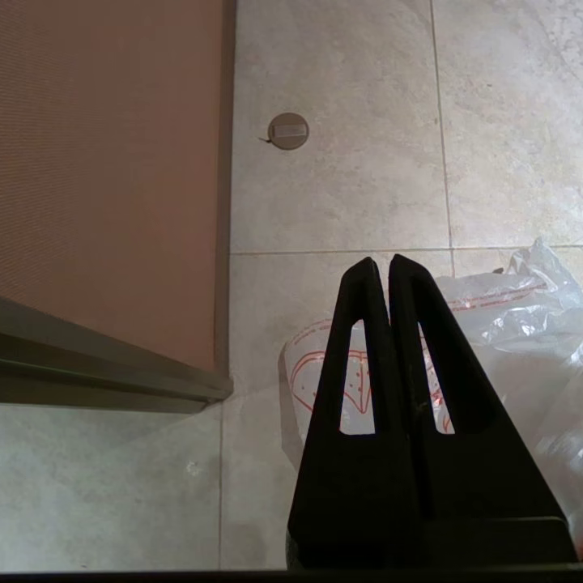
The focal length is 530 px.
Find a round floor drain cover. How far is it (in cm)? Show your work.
Location: (288, 128)
Edges: (268, 131), (308, 131)
Span in the image = 308 - 268 = 40 px
Real span ~ 5.6 cm
Distance = focal length * real span / span in the image = 530 * 5.6 / 40 = 74.2 cm
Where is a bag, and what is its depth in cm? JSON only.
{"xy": [518, 308], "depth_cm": 57.4}
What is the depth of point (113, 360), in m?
0.313
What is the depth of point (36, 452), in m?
0.628
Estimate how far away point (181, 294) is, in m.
0.490
